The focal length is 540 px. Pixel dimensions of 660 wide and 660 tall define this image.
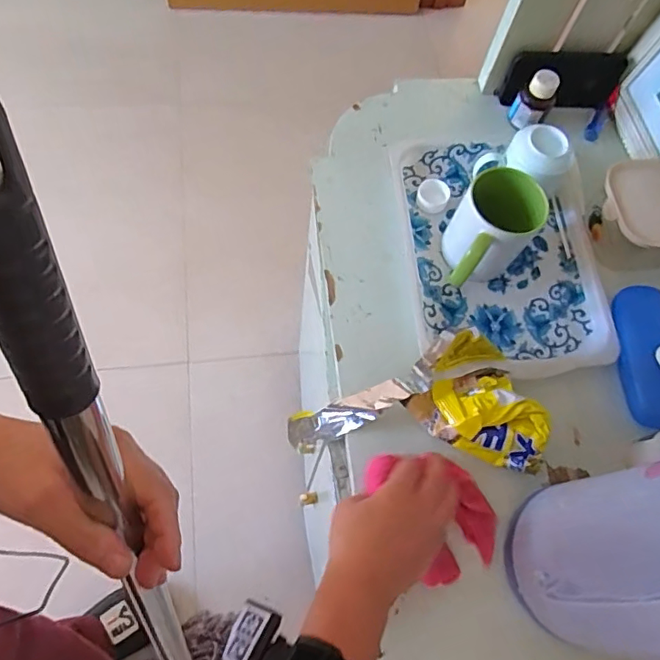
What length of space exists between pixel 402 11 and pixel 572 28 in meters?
1.290

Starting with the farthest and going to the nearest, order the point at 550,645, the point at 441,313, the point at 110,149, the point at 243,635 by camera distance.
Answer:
the point at 110,149 > the point at 441,313 > the point at 550,645 > the point at 243,635

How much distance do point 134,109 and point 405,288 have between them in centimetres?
132.0

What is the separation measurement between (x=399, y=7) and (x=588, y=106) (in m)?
1.241

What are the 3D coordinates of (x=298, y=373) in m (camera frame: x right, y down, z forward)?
(-0.071, 0.099, 1.228)

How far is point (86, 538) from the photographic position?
27.7 cm

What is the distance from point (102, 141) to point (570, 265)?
1.377 m

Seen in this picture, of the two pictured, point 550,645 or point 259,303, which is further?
point 259,303

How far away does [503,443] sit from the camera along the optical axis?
49.8 centimetres

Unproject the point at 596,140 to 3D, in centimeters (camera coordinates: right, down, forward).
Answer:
(34.4, -24.6, 70.0)

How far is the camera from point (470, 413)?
501 mm

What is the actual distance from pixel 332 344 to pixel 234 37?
4.779 ft

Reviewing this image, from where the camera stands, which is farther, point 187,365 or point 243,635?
point 187,365

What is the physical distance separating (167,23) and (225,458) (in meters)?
1.319

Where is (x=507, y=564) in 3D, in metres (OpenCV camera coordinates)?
(0.159, 0.210, 0.484)

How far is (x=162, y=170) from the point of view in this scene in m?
1.548

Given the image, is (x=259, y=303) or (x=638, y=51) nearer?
(x=638, y=51)

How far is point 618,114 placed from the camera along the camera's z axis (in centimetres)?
69.2

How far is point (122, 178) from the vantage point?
1512mm

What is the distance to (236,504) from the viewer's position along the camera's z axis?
3.677 ft

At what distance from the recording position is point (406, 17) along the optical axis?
68.90 inches

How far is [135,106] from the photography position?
1.569 meters

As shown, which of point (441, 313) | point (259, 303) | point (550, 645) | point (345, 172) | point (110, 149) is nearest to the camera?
point (550, 645)
